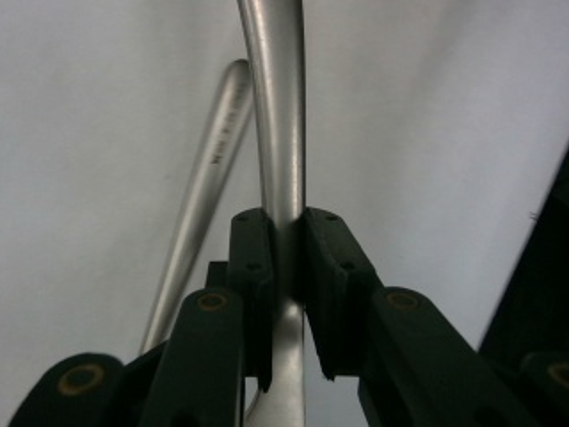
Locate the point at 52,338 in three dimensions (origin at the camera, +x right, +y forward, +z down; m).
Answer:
(-0.079, 0.124, 0.042)

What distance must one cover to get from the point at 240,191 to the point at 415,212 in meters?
0.07

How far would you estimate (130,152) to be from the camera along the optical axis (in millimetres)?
128

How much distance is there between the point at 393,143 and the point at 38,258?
13.4 cm

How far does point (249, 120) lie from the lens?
13.8cm

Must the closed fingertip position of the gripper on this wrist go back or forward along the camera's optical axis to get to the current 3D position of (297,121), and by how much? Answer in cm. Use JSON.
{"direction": "back", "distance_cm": 2.7}

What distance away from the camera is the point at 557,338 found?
0.25 m

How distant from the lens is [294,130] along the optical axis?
87 millimetres

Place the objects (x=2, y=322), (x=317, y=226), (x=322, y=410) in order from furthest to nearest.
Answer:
1. (x=322, y=410)
2. (x=2, y=322)
3. (x=317, y=226)

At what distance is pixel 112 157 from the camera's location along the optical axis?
4.98 inches

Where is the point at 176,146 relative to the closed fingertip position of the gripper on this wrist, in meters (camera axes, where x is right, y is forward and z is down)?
(-0.037, 0.018, -0.031)

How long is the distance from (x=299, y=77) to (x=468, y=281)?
0.12 m

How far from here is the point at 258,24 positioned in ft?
0.27

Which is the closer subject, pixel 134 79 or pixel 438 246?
pixel 134 79

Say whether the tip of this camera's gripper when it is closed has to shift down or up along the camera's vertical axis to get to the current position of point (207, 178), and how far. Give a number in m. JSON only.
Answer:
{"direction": "up", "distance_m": 0.020}

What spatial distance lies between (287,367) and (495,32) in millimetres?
154

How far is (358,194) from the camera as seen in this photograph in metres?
0.15

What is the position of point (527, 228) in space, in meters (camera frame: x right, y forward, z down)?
(0.100, 0.168, 0.006)

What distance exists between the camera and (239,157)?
13.7cm

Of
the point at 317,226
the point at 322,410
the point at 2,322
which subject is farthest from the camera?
the point at 322,410

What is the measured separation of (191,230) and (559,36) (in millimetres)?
169

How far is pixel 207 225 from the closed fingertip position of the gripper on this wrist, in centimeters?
3.5

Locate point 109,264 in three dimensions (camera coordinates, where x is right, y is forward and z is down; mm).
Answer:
(-60, 128, 17)

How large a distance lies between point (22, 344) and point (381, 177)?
14.0 cm

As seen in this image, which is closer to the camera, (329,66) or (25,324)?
(25,324)

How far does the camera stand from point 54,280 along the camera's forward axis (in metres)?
0.12

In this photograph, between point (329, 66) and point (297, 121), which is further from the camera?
point (329, 66)
